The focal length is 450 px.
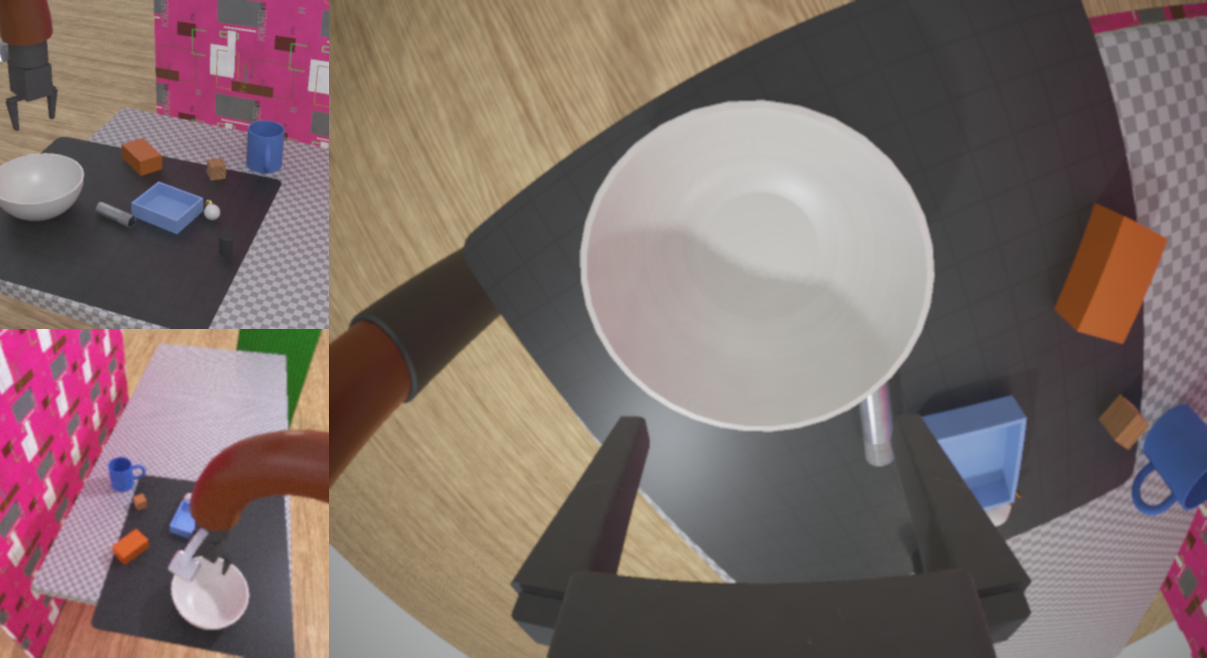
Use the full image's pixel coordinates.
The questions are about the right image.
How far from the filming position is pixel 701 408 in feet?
0.76

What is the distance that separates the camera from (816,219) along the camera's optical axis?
236mm

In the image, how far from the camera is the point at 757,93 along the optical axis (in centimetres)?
21.0

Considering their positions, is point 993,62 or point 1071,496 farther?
point 1071,496

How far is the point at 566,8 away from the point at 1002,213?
963 mm

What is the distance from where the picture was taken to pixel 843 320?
0.808 ft

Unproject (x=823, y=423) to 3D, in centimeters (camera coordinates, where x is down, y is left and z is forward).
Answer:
(6.5, -3.8, 30.6)

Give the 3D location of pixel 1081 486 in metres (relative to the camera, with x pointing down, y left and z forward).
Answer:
(0.149, -0.298, 0.339)

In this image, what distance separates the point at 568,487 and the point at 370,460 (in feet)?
3.89

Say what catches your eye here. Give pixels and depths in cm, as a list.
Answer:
- mug [1176, 460]: 26.6 cm
- bowl [757, 266]: 25.1 cm
- tray [987, 451]: 31.3 cm
- block [1110, 275]: 21.2 cm
- battery [877, 424]: 28.0 cm

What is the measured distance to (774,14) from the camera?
0.73m

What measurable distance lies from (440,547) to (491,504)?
32.35 inches

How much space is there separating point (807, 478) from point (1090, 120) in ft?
1.04

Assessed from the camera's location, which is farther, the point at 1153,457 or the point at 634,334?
the point at 1153,457

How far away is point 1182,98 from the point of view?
7.10 inches

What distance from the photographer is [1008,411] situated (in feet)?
0.91

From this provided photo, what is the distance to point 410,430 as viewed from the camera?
1.33m
